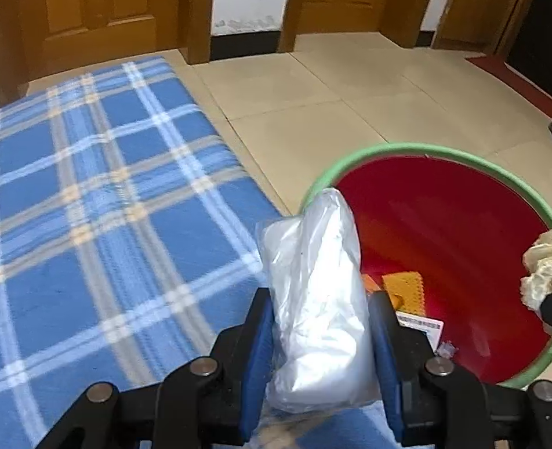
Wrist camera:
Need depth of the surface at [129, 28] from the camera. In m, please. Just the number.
1.36
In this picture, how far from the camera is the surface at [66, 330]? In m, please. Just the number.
0.16
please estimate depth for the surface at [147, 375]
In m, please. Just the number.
0.15
